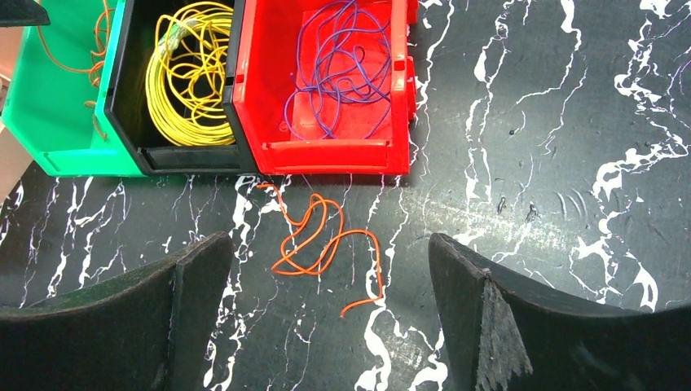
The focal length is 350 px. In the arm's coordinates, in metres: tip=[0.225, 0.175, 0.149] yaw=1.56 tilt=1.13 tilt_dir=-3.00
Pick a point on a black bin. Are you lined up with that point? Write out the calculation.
Black bin: pixel (161, 158)
Where the gripper would land, going straight down: (387, 260)
Offset right in the image ~ -0.187 m
Offset up in the image ~ 0.089 m
Image right, in the arm's axes = (cos(yaw), sin(yaw)) = (cos(1.56), sin(1.56)) = (0.011, 1.000)
Image up, in the arm's axes = (-sin(yaw), cos(yaw)) = (-1.000, 0.011)
Move = offset right * image right + offset up * image up = -0.187 * (0.011, 1.000) + 0.089 * (-1.000, 0.011) = (-0.091, -0.186) m
New position = tip + move = (0.225, 0.175) + (-0.091, -0.186) = (0.134, -0.011) m
Length of the move = sqrt((-0.091)**2 + (-0.186)**2) = 0.207 m
Lined up (within 0.02 m)? 0.207 >= 0.02, so no
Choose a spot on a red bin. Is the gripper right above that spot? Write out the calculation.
Red bin: pixel (286, 154)
Where the gripper would land, going straight down: (387, 260)
Offset right in the image ~ -0.067 m
Offset up in the image ~ 0.078 m
Image right, in the arm's axes = (cos(yaw), sin(yaw)) = (cos(1.56), sin(1.56)) = (0.011, 1.000)
Image up, in the arm's axes = (-sin(yaw), cos(yaw)) = (-1.000, 0.011)
Move = offset right * image right + offset up * image up = -0.067 * (0.011, 1.000) + 0.078 * (-1.000, 0.011) = (-0.079, -0.066) m
New position = tip + move = (0.225, 0.175) + (-0.079, -0.066) = (0.146, 0.109) m
Length of the move = sqrt((-0.079)**2 + (-0.066)**2) = 0.103 m
Lined up (within 0.02 m)? 0.103 >= 0.02, so no
